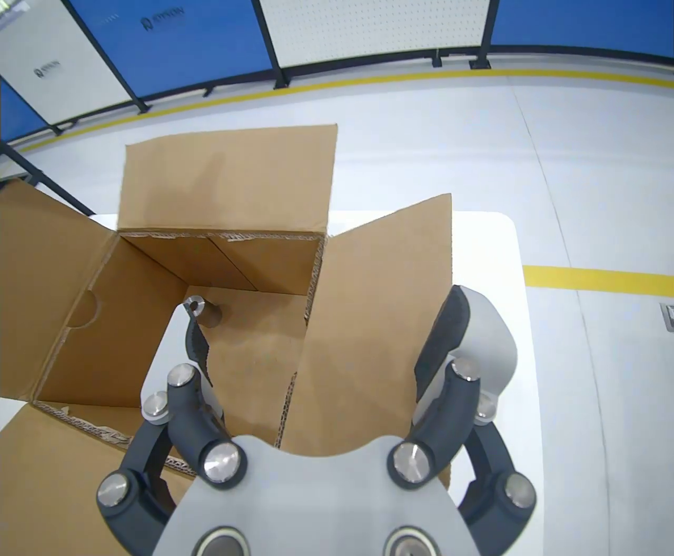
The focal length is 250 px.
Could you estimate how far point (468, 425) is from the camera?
6.6cm

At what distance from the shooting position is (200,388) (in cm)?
8.0

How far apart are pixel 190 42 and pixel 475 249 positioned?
2704 mm

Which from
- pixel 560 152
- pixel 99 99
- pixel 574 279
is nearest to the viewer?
pixel 574 279

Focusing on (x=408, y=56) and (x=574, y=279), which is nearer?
(x=574, y=279)

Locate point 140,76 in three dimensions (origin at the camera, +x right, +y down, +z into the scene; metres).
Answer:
(-1.710, -1.889, 2.099)

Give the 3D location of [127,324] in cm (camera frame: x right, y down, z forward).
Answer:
(-29.7, 5.9, 36.7)

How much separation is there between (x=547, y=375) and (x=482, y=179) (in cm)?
92.7

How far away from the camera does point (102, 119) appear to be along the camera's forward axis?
8.064 feet

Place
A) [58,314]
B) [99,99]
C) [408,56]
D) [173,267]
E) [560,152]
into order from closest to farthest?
[58,314]
[173,267]
[560,152]
[408,56]
[99,99]

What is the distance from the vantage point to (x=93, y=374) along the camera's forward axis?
322 mm

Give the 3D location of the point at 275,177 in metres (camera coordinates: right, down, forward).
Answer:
(-0.062, -0.117, 0.280)

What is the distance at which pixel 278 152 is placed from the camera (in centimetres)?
28.3

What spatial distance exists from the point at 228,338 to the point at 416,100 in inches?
75.53

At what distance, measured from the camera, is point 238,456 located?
55 millimetres

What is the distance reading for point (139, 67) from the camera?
6.675 feet

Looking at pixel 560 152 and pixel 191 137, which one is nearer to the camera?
pixel 191 137

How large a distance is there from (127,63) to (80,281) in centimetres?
295.8

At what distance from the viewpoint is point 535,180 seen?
46.53 inches

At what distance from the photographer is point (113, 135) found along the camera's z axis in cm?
222.7

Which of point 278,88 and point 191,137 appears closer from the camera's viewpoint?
point 191,137

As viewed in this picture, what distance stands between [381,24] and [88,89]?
279.6 centimetres

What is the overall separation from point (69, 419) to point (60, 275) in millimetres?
173
